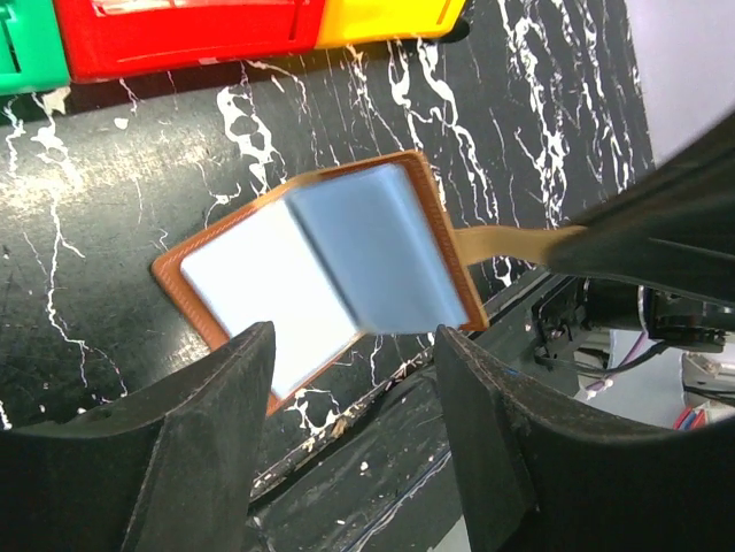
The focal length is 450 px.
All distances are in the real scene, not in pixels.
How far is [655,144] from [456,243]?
1.851 ft

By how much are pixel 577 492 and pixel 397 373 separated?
0.860 ft

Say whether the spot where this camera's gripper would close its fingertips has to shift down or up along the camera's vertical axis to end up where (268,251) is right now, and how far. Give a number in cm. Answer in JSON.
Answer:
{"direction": "up", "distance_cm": 3.2}

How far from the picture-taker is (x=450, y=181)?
0.350 metres

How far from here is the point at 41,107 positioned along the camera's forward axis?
190mm

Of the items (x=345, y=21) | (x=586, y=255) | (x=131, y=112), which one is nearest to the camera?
(x=586, y=255)

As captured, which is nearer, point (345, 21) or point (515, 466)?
point (515, 466)

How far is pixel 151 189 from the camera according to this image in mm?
217

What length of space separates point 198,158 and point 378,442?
0.698 feet

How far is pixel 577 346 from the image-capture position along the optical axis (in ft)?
1.509

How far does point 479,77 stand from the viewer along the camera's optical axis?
1.230 ft

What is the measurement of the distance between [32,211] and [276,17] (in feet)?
0.452

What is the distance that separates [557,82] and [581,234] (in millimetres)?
345

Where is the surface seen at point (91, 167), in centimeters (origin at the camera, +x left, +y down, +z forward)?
(12.1, -5.1, 20.1)

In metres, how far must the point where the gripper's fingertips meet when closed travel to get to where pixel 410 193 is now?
0.077

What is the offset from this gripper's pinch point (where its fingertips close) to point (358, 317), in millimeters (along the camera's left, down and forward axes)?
(-2, 4, 108)

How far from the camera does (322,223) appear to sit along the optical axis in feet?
0.729

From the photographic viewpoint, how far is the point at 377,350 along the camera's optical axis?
0.994ft

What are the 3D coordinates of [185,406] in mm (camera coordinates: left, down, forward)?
(30, 22, 78)

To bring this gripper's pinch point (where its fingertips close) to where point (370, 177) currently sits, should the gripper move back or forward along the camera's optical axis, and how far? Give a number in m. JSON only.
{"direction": "forward", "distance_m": 0.045}

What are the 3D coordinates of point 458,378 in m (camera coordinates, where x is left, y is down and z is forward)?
(-0.025, 0.025, 0.112)

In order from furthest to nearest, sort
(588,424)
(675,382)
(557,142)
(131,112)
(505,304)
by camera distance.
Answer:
(675,382) > (557,142) > (505,304) > (131,112) > (588,424)

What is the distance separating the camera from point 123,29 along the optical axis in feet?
0.550

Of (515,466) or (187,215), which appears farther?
(187,215)

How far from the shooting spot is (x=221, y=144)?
23.9cm

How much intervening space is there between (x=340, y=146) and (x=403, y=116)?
0.063 metres

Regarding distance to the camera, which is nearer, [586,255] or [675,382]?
[586,255]
